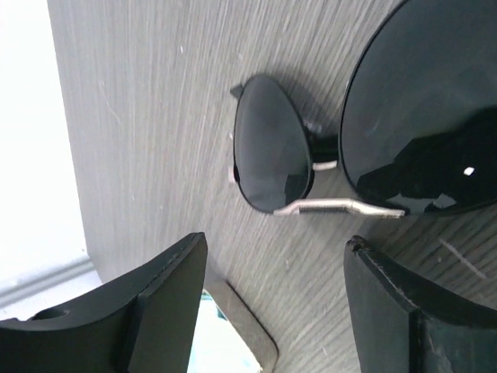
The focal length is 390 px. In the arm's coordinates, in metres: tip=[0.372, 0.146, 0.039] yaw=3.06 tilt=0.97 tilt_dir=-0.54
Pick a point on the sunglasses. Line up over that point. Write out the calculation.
Sunglasses: pixel (407, 130)
Spot straight below the gripper: (323, 222)
Gap right in the image ≈ 0.047 m
Gap up in the image ≈ 0.057 m
Image right, in the arm's axes = (cos(yaw), sin(yaw)) = (cos(3.06), sin(3.06)) = (-0.997, 0.082)
Image up, in the arm's axes = (-sin(yaw), cos(yaw)) = (-0.082, -0.997)
Move = gap right × image right + gap up × image up = 0.047 × (-0.997, 0.082) + 0.057 × (-0.082, -0.997) = (-0.052, -0.053) m
Goal = tip + move = (0.372, 0.146) + (-0.052, -0.053) = (0.320, 0.093) m
Distance to move = √((-0.052)² + (-0.053)²) = 0.074 m
Lined up to begin with (within 0.02 m)? 0.074 ≥ 0.02, so no
